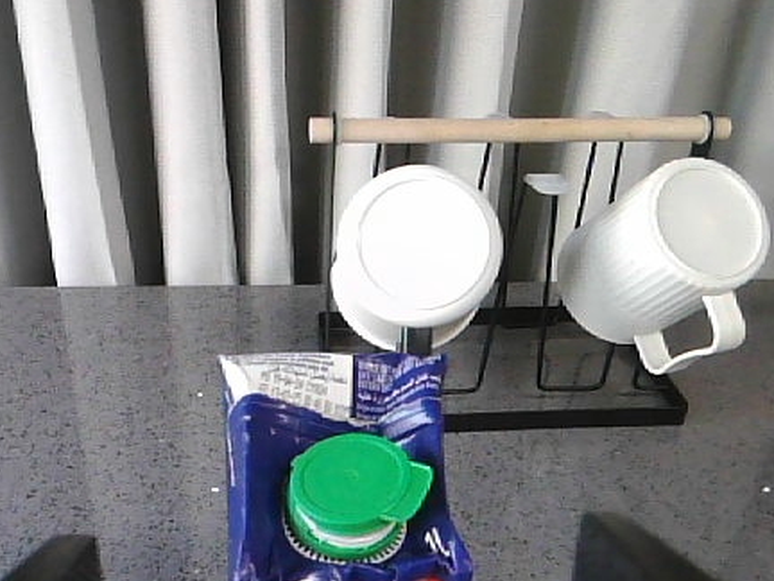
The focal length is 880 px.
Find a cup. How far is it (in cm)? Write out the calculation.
Location: (667, 253)
Edges: (595, 334), (762, 208)
Span in pixels = √((762 - 595)² + (334 - 208)²) = 209 px
Real span ≈ 11.4 cm
Distance = focal length · real span / span in pixels = 880 · 11.4 / 209 = 48.0 cm
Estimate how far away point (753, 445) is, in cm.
54.8
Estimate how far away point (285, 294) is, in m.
0.68
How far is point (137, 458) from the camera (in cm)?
50.9
